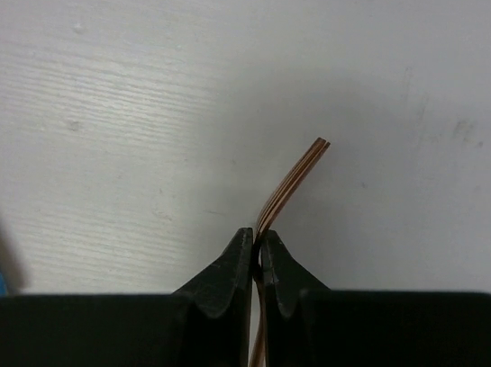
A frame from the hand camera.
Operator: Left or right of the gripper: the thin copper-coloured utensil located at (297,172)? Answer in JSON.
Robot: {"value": "right"}
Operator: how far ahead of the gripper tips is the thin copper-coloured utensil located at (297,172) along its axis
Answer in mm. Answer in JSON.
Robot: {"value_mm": 26}
